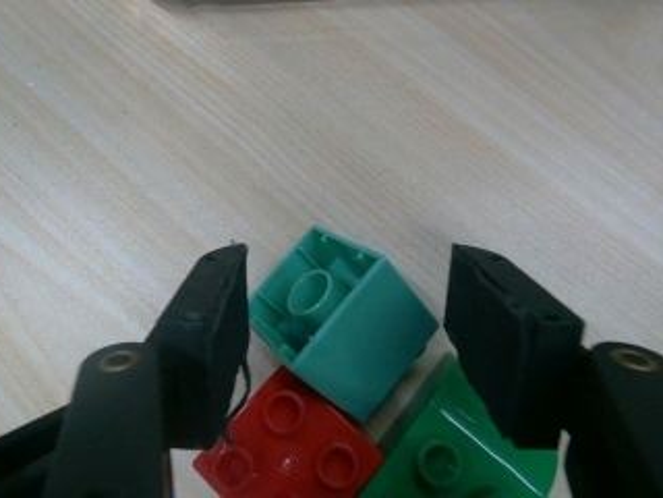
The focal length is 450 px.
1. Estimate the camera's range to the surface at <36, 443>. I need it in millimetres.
60 millimetres
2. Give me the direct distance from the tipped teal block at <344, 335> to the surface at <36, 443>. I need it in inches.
2.3 inches
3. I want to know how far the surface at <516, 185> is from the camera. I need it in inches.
5.4 inches
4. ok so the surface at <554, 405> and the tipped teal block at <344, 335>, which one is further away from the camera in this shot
The tipped teal block at <344, 335>
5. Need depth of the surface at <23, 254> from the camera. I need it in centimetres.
13.0 centimetres
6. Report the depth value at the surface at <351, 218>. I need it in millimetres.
134 millimetres
